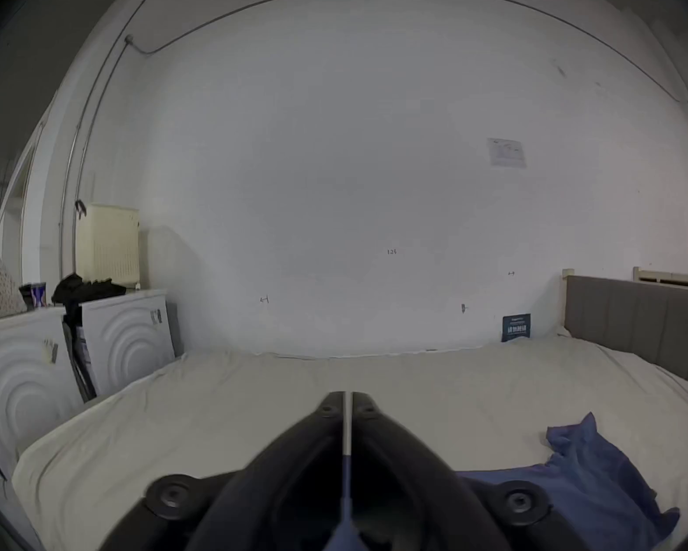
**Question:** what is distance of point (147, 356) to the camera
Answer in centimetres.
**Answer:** Its depth is about 97.7 centimetres.

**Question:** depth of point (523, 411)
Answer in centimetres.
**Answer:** 47.6 centimetres, roughly.

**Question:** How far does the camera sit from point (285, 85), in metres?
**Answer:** Depth: 1.143 metres.

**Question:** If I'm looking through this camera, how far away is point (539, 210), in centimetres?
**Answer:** Estimated at 102.7 centimetres.

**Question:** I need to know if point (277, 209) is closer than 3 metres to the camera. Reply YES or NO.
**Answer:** YES

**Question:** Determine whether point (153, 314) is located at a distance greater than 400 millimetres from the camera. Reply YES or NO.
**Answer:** YES

